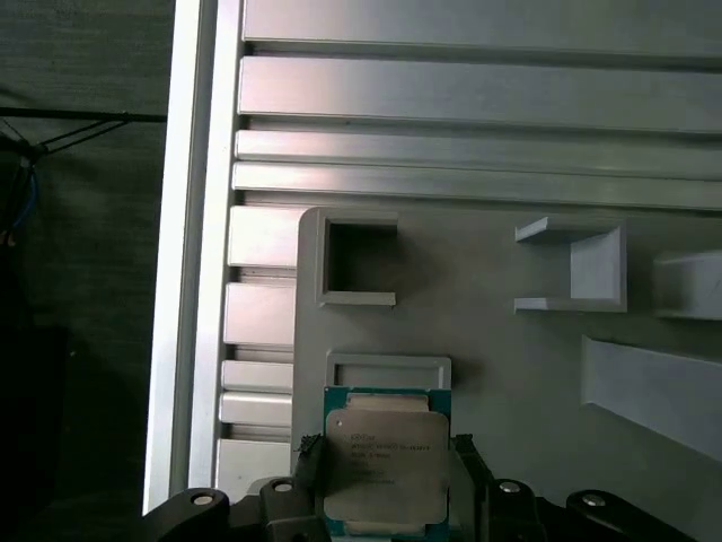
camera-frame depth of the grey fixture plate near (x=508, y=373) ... 218 mm
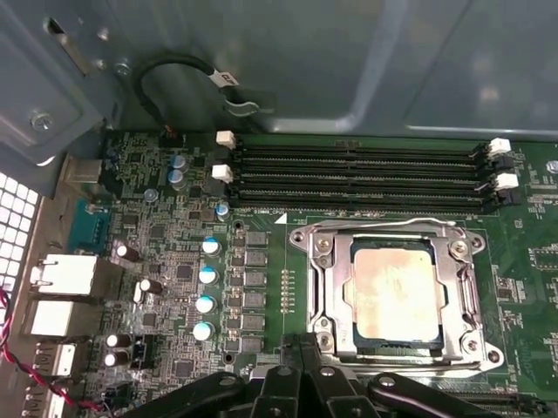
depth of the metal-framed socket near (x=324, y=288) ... 169 mm
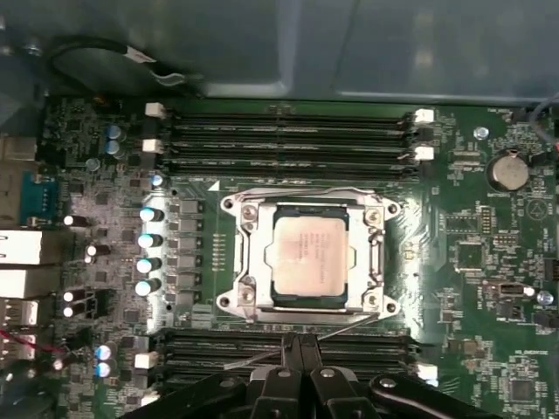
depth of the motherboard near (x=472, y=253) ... 197 mm
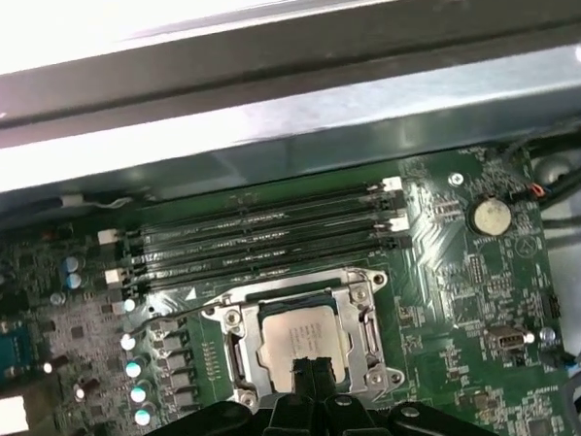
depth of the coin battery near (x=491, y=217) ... 207 mm
